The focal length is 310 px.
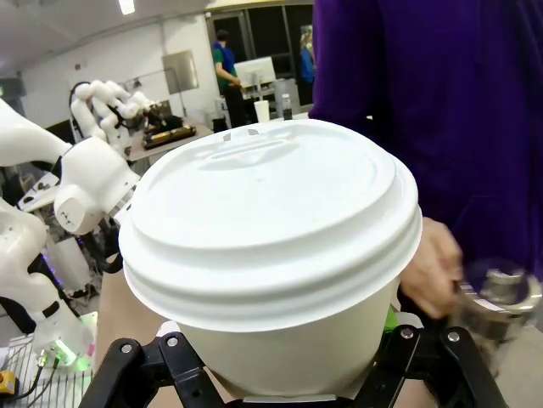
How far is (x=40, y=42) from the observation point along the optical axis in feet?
11.707

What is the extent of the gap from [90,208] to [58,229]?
2051mm

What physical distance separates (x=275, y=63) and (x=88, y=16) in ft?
12.958

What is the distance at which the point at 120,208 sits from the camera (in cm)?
46.4

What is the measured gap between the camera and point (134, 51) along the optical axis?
16.954 feet

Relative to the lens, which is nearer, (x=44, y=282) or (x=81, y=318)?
(x=44, y=282)

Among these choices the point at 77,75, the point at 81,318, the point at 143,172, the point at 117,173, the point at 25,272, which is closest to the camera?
the point at 117,173

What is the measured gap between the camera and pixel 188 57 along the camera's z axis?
561.5cm

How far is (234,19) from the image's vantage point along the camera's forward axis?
558.8 cm

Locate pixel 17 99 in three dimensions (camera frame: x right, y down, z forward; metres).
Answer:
(-5.007, -2.219, 4.305)

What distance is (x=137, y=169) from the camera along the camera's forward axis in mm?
2162

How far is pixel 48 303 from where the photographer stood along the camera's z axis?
0.620 metres

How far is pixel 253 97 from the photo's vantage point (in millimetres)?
5059

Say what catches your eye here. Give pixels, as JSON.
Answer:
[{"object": "cup", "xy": [288, 348]}, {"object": "pot", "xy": [501, 293]}]

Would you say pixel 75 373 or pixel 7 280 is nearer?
pixel 7 280

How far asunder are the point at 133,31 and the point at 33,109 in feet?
8.480

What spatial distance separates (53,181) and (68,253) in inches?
27.56

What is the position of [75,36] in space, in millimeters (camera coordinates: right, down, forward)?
(-3639, -3235, 4248)
